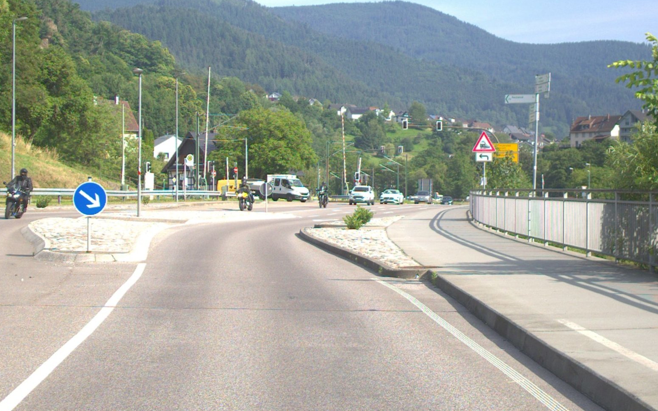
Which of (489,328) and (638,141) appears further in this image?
(638,141)

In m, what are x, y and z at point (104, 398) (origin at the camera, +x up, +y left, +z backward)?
(-1.30, 1.52, -9.80)

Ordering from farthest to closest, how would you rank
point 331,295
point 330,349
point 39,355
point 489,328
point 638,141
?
point 638,141, point 331,295, point 489,328, point 330,349, point 39,355

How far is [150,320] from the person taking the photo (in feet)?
50.1

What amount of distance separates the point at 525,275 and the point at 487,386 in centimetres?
1024

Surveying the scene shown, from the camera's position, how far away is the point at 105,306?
16.7 m

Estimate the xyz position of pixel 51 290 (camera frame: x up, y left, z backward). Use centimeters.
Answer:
(-108, 353, -1839)

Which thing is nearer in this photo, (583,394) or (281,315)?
(583,394)

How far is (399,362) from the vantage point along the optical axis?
12175 mm

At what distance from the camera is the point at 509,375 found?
11415 mm

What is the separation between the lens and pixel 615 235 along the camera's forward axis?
24603 mm

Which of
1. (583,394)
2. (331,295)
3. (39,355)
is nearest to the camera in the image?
(583,394)

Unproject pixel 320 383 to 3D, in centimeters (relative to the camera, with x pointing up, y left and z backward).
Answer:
(-130, 6, -1066)

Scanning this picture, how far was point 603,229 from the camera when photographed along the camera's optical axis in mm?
25578

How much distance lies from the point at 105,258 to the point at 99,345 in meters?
12.3

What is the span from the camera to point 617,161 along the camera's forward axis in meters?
23.1

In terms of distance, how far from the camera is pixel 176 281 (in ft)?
67.7

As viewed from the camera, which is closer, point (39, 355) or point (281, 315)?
point (39, 355)

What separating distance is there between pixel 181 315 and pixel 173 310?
2.21 ft

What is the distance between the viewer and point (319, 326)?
15147 millimetres

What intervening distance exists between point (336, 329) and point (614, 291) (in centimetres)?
433

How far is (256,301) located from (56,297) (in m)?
2.44

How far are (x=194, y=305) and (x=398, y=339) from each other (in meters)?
3.77
